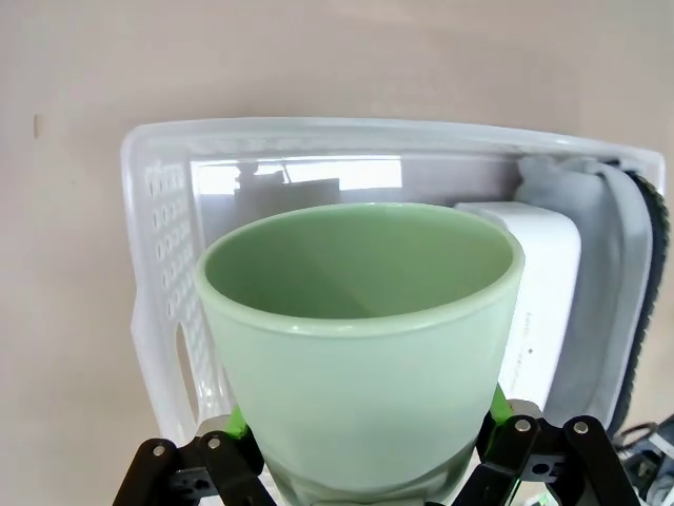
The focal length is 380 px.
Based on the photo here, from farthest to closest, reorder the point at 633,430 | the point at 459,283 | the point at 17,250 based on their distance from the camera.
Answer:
the point at 633,430 → the point at 17,250 → the point at 459,283

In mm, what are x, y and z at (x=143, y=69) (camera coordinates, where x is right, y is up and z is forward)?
(-104, 102, 168)

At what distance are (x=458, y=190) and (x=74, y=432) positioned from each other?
1.045ft

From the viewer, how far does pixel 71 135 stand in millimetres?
167

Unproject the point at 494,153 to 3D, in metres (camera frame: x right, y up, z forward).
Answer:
(0.100, 0.068, 0.224)

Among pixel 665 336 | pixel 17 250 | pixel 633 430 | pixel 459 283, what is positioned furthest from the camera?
pixel 633 430

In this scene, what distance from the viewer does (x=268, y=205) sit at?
0.204 metres

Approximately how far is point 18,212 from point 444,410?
23.9 cm

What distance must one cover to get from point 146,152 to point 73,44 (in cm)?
12.3

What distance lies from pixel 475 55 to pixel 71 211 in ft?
0.857

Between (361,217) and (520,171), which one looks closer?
(361,217)

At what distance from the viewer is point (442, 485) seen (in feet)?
0.312

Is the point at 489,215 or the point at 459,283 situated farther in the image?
the point at 489,215

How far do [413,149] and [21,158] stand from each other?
0.767 feet

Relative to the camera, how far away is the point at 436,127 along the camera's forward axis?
137 mm

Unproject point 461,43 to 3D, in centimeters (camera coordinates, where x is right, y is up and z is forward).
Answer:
(7.7, 13.5, 20.5)

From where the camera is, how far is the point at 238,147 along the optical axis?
191mm

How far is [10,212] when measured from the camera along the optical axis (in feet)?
0.545

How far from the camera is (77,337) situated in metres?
0.196

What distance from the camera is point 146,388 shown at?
21.6 centimetres

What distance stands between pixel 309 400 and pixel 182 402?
0.335 ft

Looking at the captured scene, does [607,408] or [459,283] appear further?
[607,408]

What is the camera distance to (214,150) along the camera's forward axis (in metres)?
0.187
